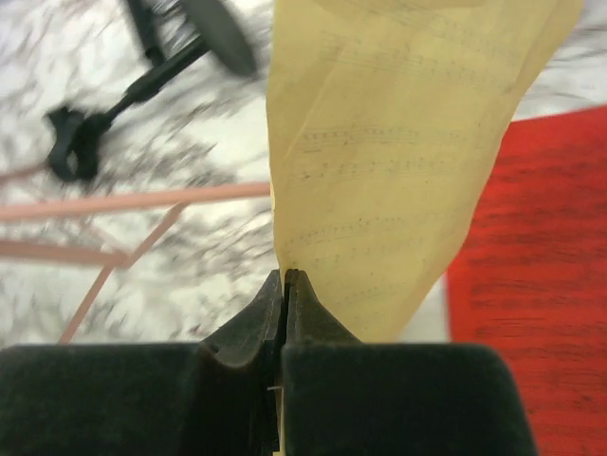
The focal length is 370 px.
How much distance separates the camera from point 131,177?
47.0 cm

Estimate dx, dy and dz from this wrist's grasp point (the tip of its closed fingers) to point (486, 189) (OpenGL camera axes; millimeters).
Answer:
(161, 55, -170)

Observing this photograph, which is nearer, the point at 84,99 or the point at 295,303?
the point at 295,303

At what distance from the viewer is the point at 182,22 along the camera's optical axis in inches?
19.05

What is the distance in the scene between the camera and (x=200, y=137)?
1.447 feet

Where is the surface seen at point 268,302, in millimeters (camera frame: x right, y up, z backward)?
(-11, -21, -107)

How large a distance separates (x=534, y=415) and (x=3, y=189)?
725 mm

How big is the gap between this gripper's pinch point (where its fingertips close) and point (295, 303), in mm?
43

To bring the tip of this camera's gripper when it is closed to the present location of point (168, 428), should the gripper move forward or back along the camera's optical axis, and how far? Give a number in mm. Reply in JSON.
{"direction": "back", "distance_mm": 117}

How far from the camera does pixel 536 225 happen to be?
0.989 ft

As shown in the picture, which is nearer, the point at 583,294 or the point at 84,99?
the point at 583,294

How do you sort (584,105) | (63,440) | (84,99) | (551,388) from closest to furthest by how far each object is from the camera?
1. (63,440)
2. (551,388)
3. (584,105)
4. (84,99)

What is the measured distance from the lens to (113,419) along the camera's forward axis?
29 millimetres

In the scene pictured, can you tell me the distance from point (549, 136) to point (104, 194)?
500mm

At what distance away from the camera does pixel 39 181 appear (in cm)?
53.3

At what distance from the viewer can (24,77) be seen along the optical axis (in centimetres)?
58.9

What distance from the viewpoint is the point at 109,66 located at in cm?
52.1

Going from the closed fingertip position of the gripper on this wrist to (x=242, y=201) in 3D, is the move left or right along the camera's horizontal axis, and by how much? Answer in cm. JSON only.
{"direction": "left", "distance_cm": 6.4}

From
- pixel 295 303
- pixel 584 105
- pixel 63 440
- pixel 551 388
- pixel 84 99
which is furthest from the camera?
pixel 84 99

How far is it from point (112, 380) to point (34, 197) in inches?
24.78

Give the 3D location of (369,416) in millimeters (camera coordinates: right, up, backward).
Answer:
(5, -15, -29)

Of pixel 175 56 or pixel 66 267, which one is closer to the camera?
pixel 175 56

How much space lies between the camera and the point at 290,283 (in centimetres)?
12.7

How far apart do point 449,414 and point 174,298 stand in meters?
0.42

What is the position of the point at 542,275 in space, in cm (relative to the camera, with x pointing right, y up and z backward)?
(18.8, -3.6, -29.5)

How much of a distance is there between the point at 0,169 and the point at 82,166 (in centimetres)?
19.8

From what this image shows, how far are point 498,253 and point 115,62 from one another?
0.54 metres
